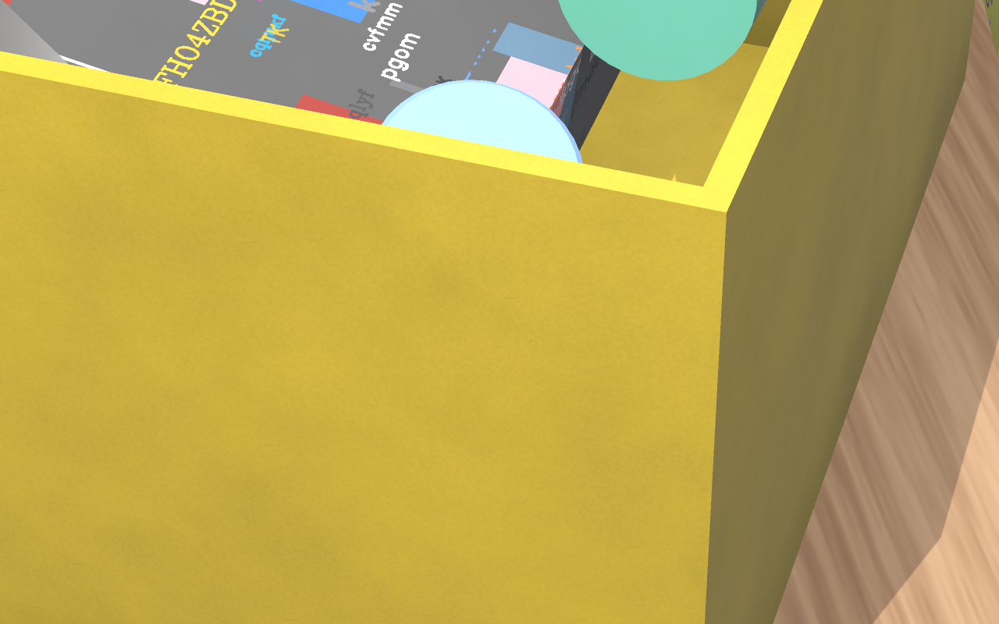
* **depth reading for the spot at (361,372):** 426 mm
* **the spot at (645,622) camera depth:** 443 mm
* **estimated depth of the spot at (727,120):** 679 mm
* **additional distance the spot at (683,178) beyond the spot at (826,6):** 231 mm
* **the spot at (303,124) camera depth:** 395 mm
* **depth at the spot at (202,168):** 408 mm
